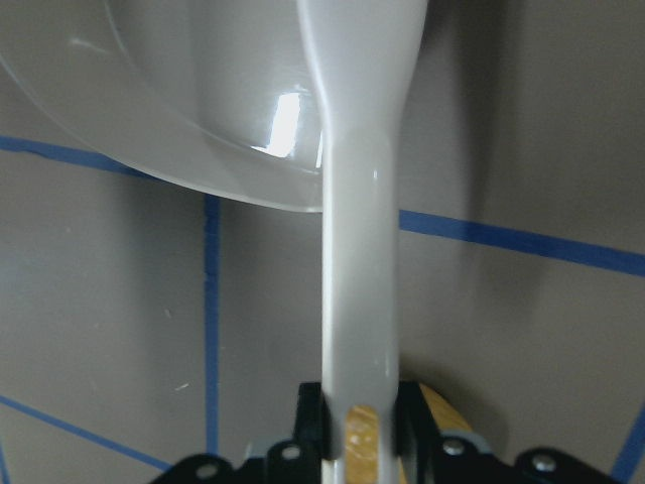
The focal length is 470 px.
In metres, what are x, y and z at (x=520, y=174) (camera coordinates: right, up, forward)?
(0.088, 0.031, 0.209)

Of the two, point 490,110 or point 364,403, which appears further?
point 490,110

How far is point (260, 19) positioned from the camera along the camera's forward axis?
20.8 centimetres

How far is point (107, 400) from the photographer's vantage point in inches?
13.17

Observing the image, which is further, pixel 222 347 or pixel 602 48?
pixel 222 347

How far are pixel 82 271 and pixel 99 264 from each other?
0.01m

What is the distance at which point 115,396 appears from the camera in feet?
1.09

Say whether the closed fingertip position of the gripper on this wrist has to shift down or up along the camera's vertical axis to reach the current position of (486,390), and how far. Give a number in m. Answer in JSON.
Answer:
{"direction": "down", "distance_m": 0.023}

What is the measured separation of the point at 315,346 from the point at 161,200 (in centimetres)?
12.0

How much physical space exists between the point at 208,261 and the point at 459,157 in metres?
0.15

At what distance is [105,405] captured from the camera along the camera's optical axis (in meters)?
0.34

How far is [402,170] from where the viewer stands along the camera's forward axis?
221 millimetres

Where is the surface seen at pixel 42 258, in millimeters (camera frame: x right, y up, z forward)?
(-178, -9, 295)

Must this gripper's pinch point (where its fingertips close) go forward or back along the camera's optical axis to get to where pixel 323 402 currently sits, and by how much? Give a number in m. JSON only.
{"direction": "back", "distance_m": 0.020}

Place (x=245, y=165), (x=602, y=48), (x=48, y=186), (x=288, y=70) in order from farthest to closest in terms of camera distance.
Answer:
(x=48, y=186) → (x=245, y=165) → (x=288, y=70) → (x=602, y=48)

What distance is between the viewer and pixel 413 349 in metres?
0.26

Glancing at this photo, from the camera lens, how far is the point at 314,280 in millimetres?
255

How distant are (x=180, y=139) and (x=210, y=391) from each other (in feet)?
0.54

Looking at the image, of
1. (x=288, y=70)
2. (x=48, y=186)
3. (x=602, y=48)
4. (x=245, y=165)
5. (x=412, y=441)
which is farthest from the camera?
(x=48, y=186)

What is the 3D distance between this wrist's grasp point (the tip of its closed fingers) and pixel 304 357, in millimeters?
119

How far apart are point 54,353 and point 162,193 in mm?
162

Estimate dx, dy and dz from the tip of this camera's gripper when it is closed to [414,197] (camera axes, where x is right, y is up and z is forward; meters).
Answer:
(0.031, 0.080, 0.063)

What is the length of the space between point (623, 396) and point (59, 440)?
0.39 m

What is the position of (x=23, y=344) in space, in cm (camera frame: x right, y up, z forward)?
(-21.4, -7.2, 33.2)

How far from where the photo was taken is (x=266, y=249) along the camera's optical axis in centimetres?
25.5

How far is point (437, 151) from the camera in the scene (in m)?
0.21
